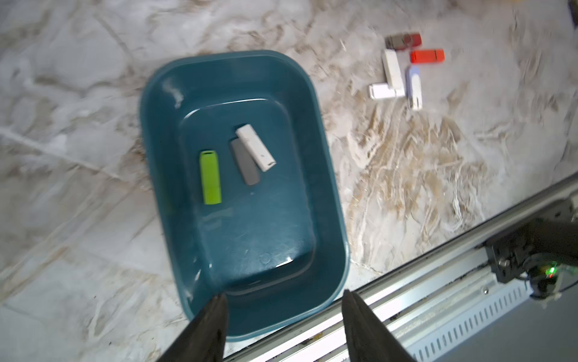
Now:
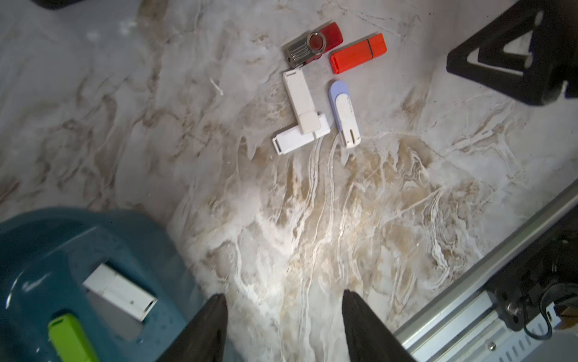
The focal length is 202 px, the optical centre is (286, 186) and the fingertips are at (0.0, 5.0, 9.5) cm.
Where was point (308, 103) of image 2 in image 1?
[397, 71]
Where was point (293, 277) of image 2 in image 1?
[360, 186]
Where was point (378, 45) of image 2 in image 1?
[440, 56]
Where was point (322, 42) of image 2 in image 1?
[410, 41]
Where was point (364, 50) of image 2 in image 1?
[432, 56]
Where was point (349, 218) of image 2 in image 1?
[404, 158]
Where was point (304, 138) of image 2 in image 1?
[389, 92]
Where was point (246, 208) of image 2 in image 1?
[342, 126]
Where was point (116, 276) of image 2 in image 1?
[255, 136]
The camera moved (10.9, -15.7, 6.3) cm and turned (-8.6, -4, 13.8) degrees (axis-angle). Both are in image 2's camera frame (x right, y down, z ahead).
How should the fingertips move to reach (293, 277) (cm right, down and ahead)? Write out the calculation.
In image 1: (360, 186)
Lens distortion: small
Corrected for the turn = (360, 186) rotated by (8.6, 4, -13.8) degrees = (372, 135)
Parallax in y = 135 − 277 = -142 px
Pixels from centre = 135 − 186 = -51 px
Depth = (focal length × move down − pixels from centre × move ahead) / parallax = (202 × (-15.7) − (-51) × 6.3) / (-142) = (-3171.4 − (-321.3)) / (-142) = -2850.1 / (-142) = 20.1 cm
Right of the camera ≈ 0.7 cm
Down from the camera ≈ 8.4 cm
From the fingertips = (right, down, depth) − fingertips = (0.7, 8.4, 20.1) − (0.0, 5.0, 9.5) = (0.7, 3.4, 10.6) cm
Between the fingers? no
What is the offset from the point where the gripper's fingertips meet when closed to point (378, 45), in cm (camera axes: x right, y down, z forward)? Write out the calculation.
In image 1: (440, 56)
Lens distortion: small
Corrected for the turn = (440, 56) rotated by (8.6, 4, -13.8) degrees = (440, -45)
Parallax in y = -45 − 45 = -90 px
Pixels from centre = -45 − 186 = -231 px
Depth = (focal length × move down − pixels from centre × move ahead) / parallax = (202 × (-15.7) − (-231) × 6.3) / (-90) = (-3171.4 − (-1455.3)) / (-90) = -1716.1 / (-90) = 19.1 cm
Right of the camera ≈ 8.7 cm
Down from the camera ≈ -12.5 cm
From the fingertips = (right, down, depth) − fingertips = (8.7, -12.5, 19.1) − (0.0, 5.0, 9.5) = (8.7, -17.5, 9.6) cm
Between the fingers? no
